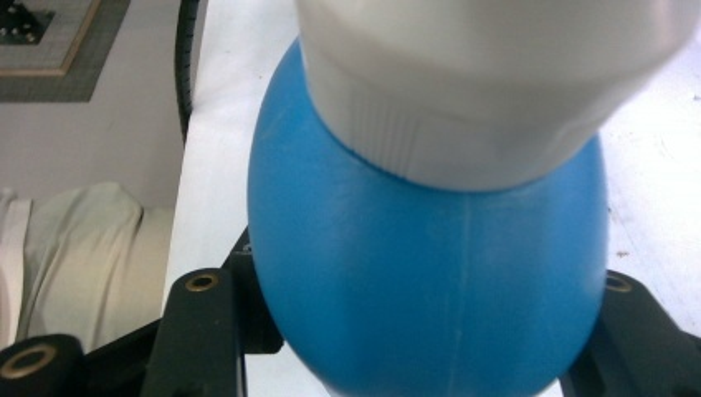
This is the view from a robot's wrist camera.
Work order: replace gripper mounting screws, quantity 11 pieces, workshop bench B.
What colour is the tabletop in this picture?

White

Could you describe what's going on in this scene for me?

A close-up view shows a rounded blue container with a wide white top, sitting between the black jaws of a gripper. A white, slightly marked work surface lies beneath it. Off to the left, past the table edge, there is a grey floor and some pale draped fabric.

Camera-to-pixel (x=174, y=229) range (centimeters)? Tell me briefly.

Depth: 23.6 centimetres.

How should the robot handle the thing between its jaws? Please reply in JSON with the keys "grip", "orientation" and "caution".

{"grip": "firm but gentle around the rounded body", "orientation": "keep it upright", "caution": "avoid squeezing hard, as it may dent or leak"}

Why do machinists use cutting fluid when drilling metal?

It cools and lubricates the drill bit so it cuts more cleanly and lasts longer.

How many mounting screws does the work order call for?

11 pieces

